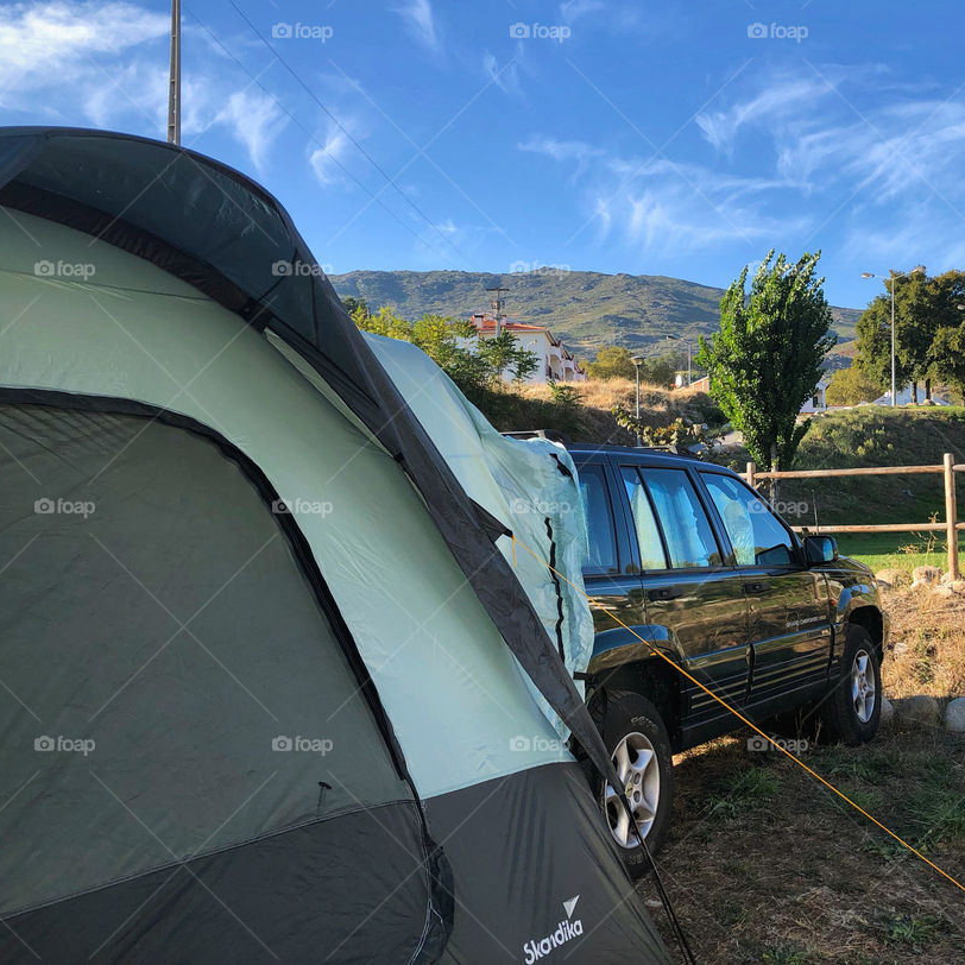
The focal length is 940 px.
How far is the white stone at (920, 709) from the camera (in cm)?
697.7
